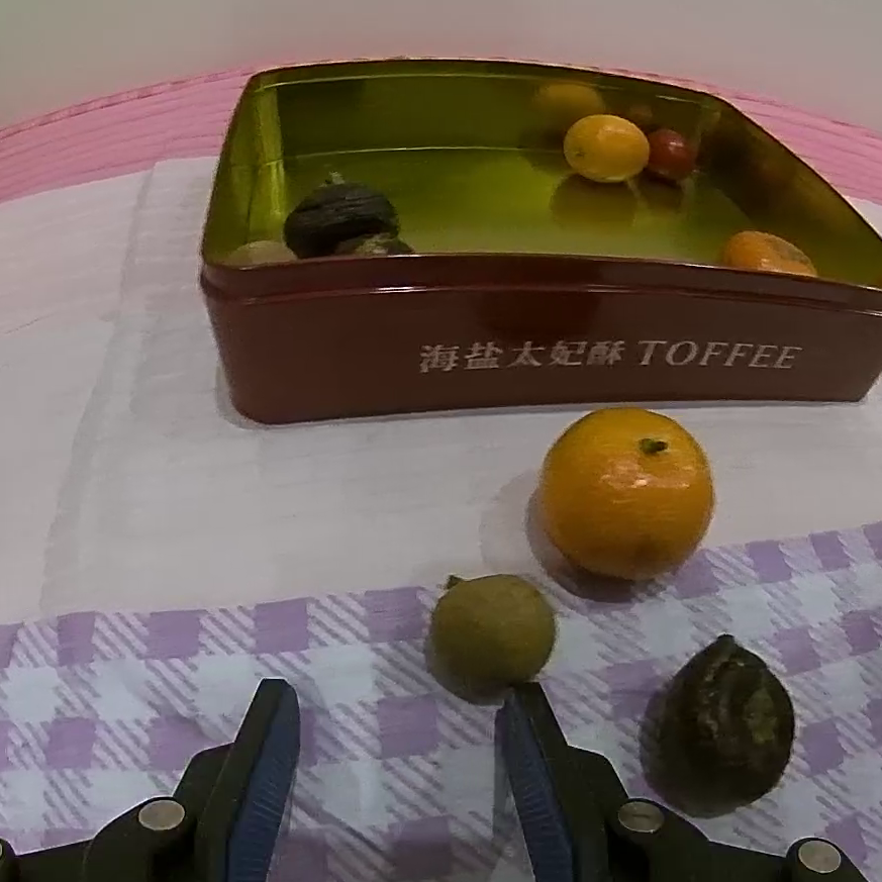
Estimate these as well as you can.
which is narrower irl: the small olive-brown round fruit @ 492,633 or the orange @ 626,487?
small olive-brown round fruit
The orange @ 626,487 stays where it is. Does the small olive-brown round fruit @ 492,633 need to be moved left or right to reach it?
right
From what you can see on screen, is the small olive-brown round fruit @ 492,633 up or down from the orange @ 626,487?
down
